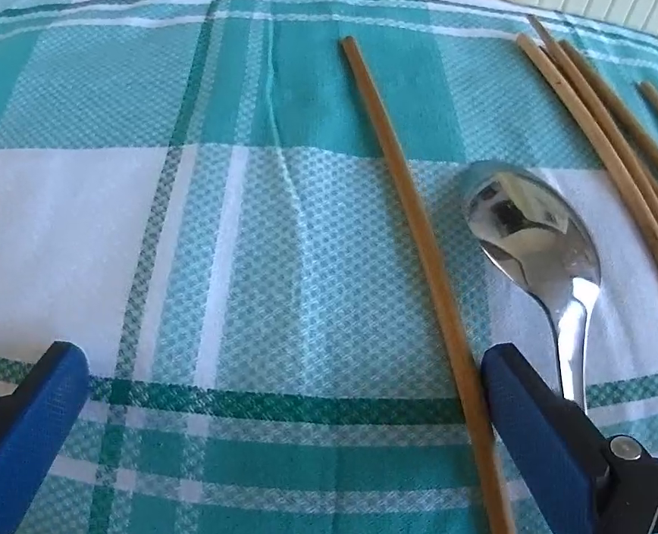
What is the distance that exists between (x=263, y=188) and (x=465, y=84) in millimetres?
90

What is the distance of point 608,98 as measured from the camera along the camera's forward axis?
0.540ft

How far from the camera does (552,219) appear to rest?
0.444ft

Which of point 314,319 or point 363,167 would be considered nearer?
point 314,319

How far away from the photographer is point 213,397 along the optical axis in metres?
0.109

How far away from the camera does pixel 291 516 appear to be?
9.7 centimetres

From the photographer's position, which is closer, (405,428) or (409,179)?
(405,428)

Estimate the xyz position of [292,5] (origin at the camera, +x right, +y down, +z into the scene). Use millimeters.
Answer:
(-14, -112, 179)

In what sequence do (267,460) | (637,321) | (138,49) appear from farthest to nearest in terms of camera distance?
(138,49) > (637,321) > (267,460)

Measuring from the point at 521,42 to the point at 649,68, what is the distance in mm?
83

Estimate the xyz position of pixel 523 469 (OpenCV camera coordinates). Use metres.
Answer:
(0.044, 0.046, 0.091)

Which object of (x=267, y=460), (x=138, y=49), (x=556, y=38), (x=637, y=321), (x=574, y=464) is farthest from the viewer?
(x=556, y=38)

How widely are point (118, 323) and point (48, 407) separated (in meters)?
0.034

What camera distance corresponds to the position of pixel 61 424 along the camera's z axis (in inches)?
3.55

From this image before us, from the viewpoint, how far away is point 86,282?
11.8cm

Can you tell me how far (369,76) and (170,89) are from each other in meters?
0.073

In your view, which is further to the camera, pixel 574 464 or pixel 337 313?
pixel 337 313

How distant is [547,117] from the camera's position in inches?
6.22

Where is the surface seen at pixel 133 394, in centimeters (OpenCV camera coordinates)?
(-4.8, 3.3, 10.7)

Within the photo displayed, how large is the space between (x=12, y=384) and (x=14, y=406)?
0.114 feet

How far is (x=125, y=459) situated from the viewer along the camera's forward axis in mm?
99

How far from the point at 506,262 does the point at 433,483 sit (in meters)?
0.064

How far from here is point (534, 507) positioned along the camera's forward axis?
100 mm
